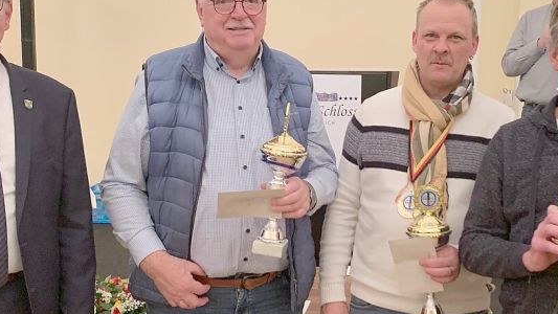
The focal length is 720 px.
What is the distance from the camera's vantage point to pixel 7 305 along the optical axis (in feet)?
5.57

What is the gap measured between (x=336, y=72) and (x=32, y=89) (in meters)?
3.06

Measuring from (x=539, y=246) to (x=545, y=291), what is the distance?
0.16 m

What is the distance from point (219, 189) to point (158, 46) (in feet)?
12.9

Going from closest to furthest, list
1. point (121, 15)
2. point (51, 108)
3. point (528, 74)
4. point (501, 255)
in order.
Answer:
point (501, 255), point (51, 108), point (528, 74), point (121, 15)

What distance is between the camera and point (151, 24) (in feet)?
18.1

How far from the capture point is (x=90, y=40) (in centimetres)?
556

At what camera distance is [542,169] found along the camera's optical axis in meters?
1.47

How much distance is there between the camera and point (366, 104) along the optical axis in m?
1.92

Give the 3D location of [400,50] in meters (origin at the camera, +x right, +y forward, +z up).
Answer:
(0.94, 5.54, 0.82)

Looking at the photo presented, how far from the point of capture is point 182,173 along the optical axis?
5.93ft

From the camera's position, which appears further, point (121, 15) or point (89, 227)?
point (121, 15)

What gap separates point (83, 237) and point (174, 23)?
3888 mm

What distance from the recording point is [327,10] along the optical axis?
5553mm

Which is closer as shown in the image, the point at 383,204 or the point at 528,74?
the point at 383,204

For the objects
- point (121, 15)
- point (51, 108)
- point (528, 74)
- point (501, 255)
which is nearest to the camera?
point (501, 255)

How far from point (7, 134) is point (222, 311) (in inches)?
26.4

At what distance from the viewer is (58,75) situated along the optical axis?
5574mm

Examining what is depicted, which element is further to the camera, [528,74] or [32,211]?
[528,74]

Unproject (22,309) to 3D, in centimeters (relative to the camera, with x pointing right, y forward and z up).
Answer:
(-60, 172, -36)

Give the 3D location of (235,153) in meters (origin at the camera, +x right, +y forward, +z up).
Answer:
(-0.11, 1.83, 0.01)

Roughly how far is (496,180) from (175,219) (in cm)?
79

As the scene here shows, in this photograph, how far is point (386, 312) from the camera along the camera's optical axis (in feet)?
5.95
